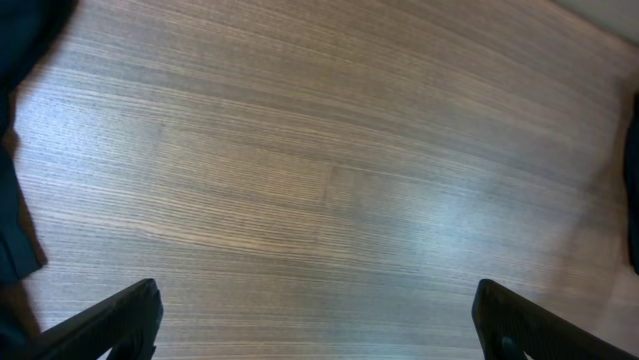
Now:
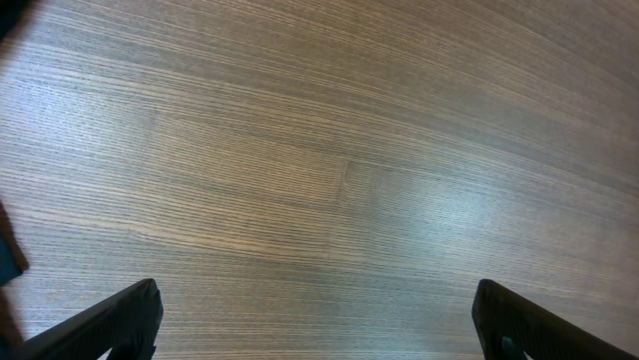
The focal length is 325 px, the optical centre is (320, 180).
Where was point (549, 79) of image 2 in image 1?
[512, 92]
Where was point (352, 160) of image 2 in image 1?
[337, 165]
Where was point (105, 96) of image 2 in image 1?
[119, 111]
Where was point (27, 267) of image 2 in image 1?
[46, 262]
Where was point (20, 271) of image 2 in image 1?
[40, 265]
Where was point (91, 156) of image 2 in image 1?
[105, 163]
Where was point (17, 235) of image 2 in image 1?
[39, 233]
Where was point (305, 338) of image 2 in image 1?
[297, 330]
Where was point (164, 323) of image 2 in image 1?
[167, 315]
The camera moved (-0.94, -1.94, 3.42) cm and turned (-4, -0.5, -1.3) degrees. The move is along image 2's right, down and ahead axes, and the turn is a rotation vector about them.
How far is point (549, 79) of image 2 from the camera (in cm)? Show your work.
Match in image 1: (512, 92)
Lens distortion: small
With the camera's turn undone = (512, 92) rotated by (4, 0.5, 1.3) degrees = (522, 71)
Shift in x = 522 − 549 = -27 px
Pixels from centre = 522 − 320 = 202 px
Depth = (focal length × move right − pixels from centre × move ahead) ÷ shift = (325 × (-0.94) − 202 × 3.42) ÷ (-27) = (-305.5 − 690.84) ÷ (-27) = -996.34 ÷ (-27) = 36.9 cm
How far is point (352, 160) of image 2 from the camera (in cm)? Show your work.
Match in image 1: (337, 165)
Lens distortion: small
With the camera's turn undone = (337, 165) rotated by (4, 0.5, 1.3) degrees = (341, 143)
Shift in y = 143 − 160 = -17 px
Pixels from centre = 143 − 180 = -37 px
Depth = (focal length × move down − pixels from centre × move ahead) ÷ shift = (325 × (-1.94) − (-37) × 3.42) ÷ (-17) = (-630.5 − (-126.54)) ÷ (-17) = -503.96 ÷ (-17) = 29.6 cm
